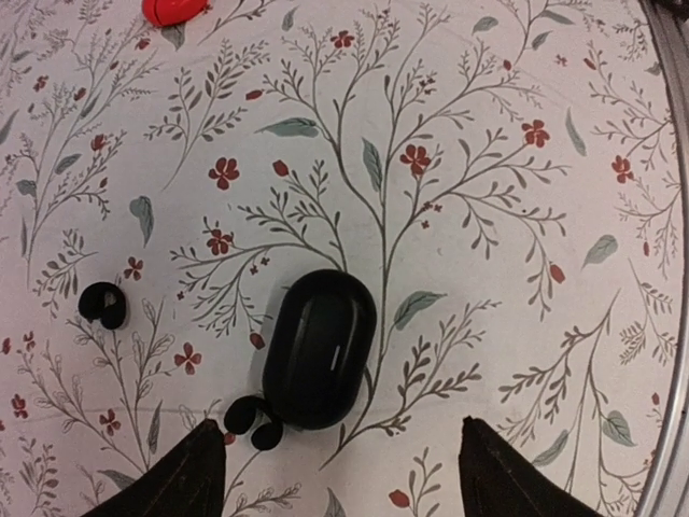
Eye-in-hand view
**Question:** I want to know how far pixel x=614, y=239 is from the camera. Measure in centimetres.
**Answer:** Around 16.4 centimetres

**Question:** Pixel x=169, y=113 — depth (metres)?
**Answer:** Around 0.185 metres

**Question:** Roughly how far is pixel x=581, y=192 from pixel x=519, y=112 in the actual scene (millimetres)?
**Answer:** Around 56 millimetres

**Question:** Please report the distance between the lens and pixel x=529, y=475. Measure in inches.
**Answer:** Around 2.4 inches

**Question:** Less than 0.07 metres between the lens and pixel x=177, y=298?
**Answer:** No

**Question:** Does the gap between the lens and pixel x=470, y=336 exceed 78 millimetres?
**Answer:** Yes

